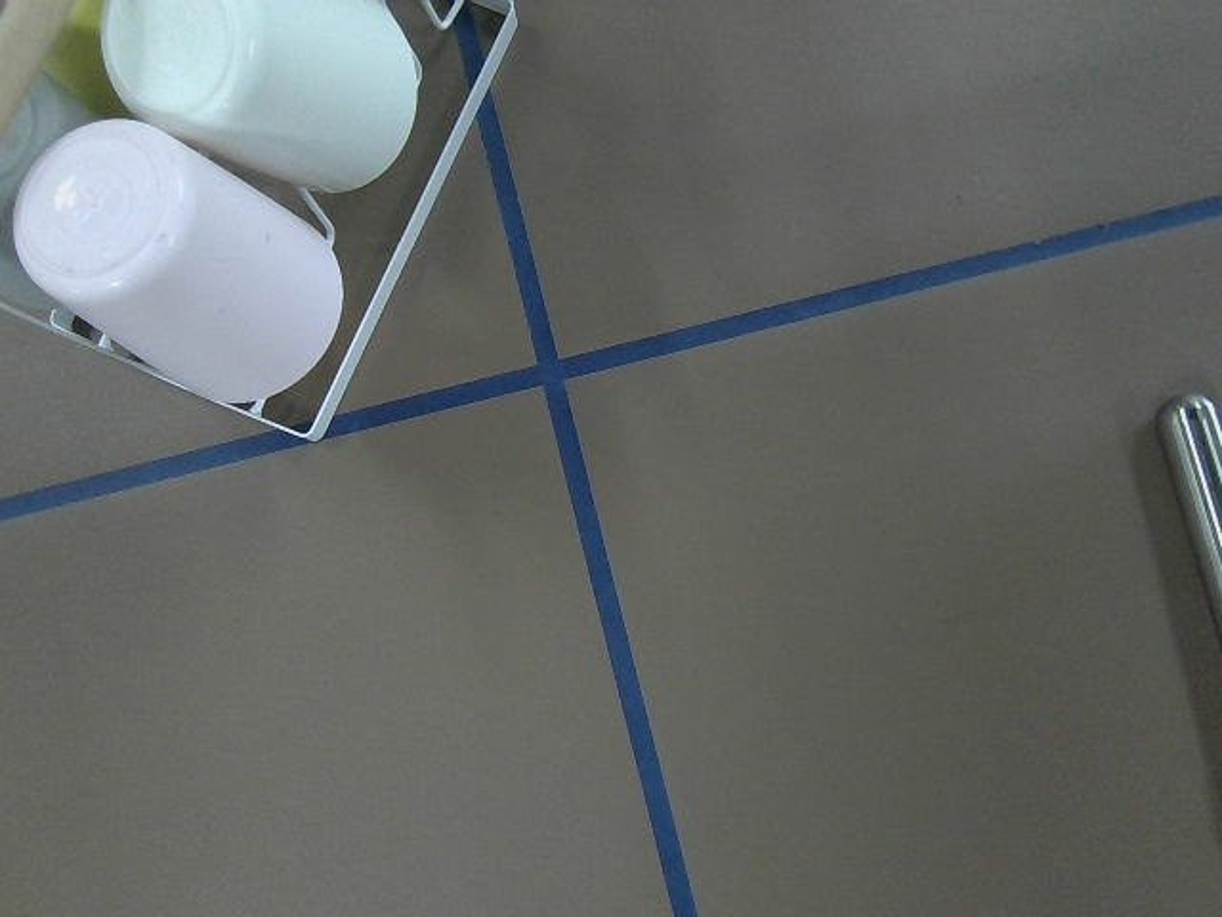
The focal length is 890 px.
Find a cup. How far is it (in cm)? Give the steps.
Position in the image: (291, 86)
Edge pixels: (121, 95), (417, 95)
Size in pixels = 417 - 121 = 296 px
Actual size ≈ 10.0 cm
Distance from the camera = focal length · actual size / size in pixels = 890 · 10.0 / 296 = 30.1 cm
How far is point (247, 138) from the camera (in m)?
0.283
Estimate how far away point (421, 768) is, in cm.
39.3
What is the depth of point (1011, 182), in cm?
41.7
